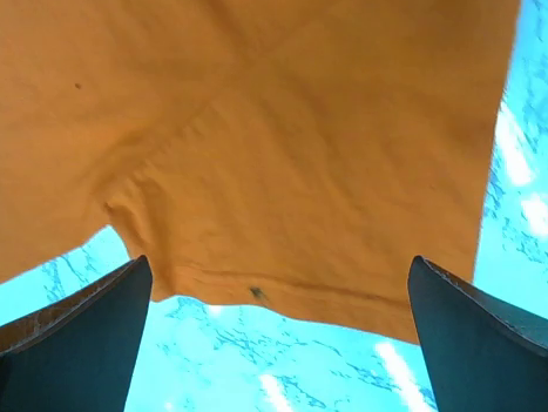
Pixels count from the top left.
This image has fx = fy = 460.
From the camera, how far is the spot at pixel (344, 221)?
(A) 4 in (B) 8 in (C) 17 in
B
Find the distance between the spot at pixel (264, 168) and the camera.
(A) 8 in (B) 4 in
A
Where along the depth axis is the spot at pixel (183, 224), counting from the camera?
(A) 30 in (B) 20 in (C) 14 in (D) 9 in
D
Under 3 in from the camera, the spot at pixel (73, 20)?
(A) No (B) Yes
A
